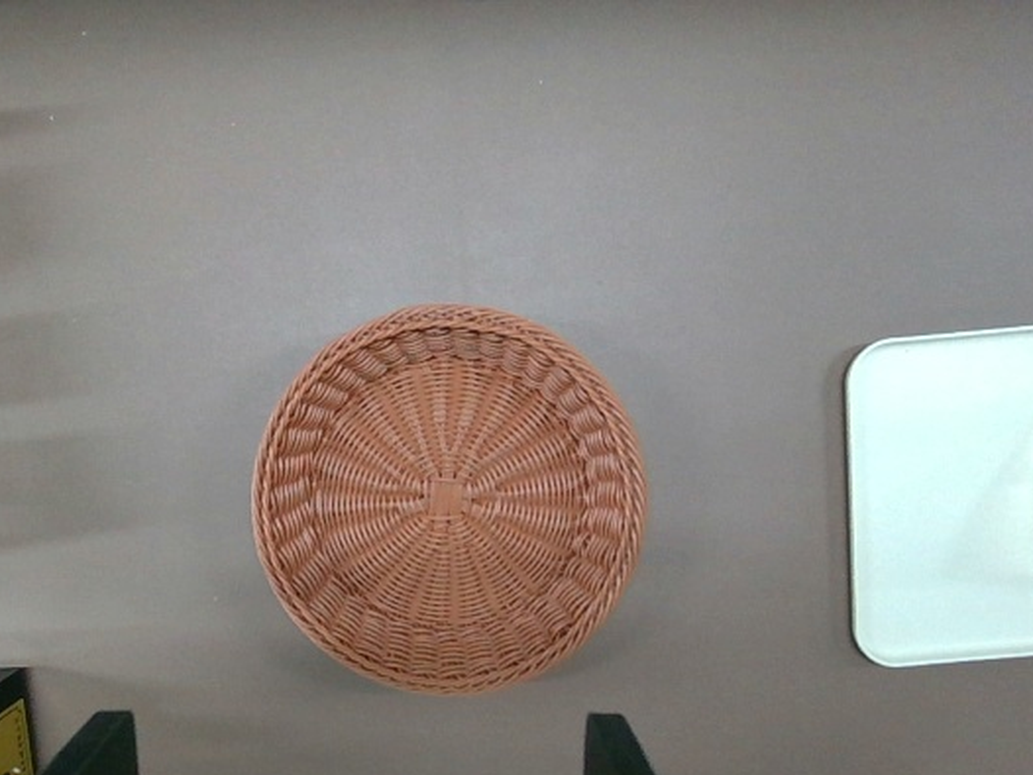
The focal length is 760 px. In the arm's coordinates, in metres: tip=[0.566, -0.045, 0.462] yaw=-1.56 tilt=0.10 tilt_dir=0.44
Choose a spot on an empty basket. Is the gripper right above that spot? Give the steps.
Empty basket: pixel (448, 495)
Going straight down, the gripper lands at: (429, 503)
Error right in the picture ≈ 0.015 m
Error up in the picture ≈ 0.007 m
Picture right, in the arm's axes = (cos(yaw), sin(yaw)) = (cos(-1.56), sin(-1.56)) = (0.011, -1.000)
Picture up, in the arm's axes = (-sin(yaw), cos(yaw)) = (1.000, 0.011)
Move = error right × picture right + error up × picture up = 0.015 × (0.011, -1.000) + 0.007 × (1.000, 0.011) = (0.007, -0.015) m
New position = tip + move = (0.566, -0.045) + (0.007, -0.015) = (0.573, -0.060) m
Length of the move = √(0.007² + (-0.015)²) = 0.017 m
Lined up (within 0.02 m)? 0.017 < 0.02, so yes
